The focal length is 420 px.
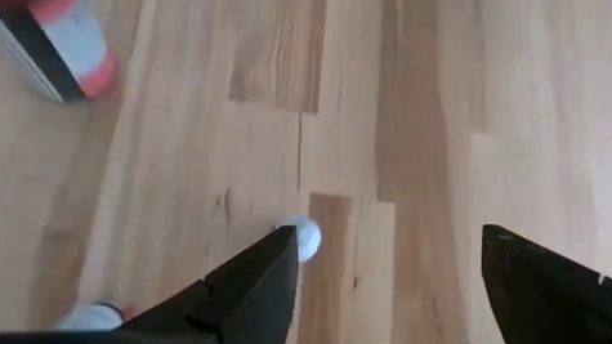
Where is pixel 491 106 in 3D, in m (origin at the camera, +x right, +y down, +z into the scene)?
(0.110, -0.039, 0.235)

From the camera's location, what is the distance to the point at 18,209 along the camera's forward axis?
172 millimetres

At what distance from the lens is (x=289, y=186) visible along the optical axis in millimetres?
198

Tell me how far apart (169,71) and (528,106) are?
0.203 metres

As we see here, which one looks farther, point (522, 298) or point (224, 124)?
point (224, 124)

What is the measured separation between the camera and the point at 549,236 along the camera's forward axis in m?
0.224

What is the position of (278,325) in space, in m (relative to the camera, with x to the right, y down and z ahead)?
(-0.005, 0.032, 0.088)

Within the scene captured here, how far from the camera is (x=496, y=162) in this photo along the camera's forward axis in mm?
227

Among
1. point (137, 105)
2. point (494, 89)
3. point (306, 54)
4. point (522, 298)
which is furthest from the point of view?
point (494, 89)

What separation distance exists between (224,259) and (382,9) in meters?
0.159

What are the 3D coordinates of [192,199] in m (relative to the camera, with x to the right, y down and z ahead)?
(-0.048, 0.012, 0.187)

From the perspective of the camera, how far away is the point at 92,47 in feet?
0.521

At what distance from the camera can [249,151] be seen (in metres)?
0.197

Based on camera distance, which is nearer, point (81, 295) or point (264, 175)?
point (81, 295)

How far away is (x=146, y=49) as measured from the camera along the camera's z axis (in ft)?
0.649

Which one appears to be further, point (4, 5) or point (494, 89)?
point (494, 89)

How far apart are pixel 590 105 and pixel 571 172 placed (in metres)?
0.054

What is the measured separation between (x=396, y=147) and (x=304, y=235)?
0.291 feet

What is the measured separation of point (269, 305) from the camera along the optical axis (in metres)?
0.081

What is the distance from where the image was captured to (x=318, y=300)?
189 mm

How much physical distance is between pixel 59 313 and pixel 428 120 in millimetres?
187

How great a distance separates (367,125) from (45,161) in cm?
14.2

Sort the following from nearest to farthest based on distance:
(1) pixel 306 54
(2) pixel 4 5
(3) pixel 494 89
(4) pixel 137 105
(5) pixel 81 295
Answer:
(2) pixel 4 5 → (5) pixel 81 295 → (4) pixel 137 105 → (1) pixel 306 54 → (3) pixel 494 89
